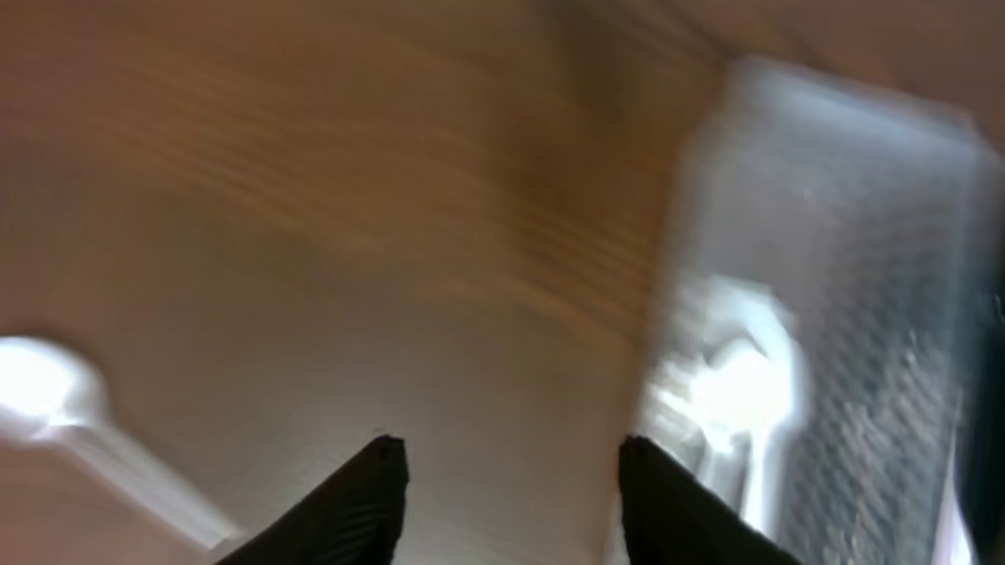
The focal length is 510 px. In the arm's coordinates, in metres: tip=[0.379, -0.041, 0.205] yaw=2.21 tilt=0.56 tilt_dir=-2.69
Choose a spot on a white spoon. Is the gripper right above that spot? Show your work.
White spoon: at (54, 400)
Spot straight below the gripper: (462, 373)
Offset right in the image ≈ -0.227 m
Offset up in the image ≈ -0.016 m
Image right, in the arm's axes = (cos(yaw), sin(yaw)) = (cos(2.21), sin(2.21)) = (-0.597, 0.803)
Image up, in the arm's axes = (-sin(yaw), cos(yaw)) = (-0.803, -0.597)
Move = offset right · image right + offset up · image up = -0.227 · (-0.597, 0.803) + (-0.016) · (-0.803, -0.597) = (0.148, -0.173) m
Target = tip + move = (0.379, -0.041) + (0.148, -0.173) = (0.527, -0.214) m
Length of the move = √(0.148² + (-0.173)²) = 0.228 m
Lined up (within 0.02 m)? 0.228 ≥ 0.02, so no
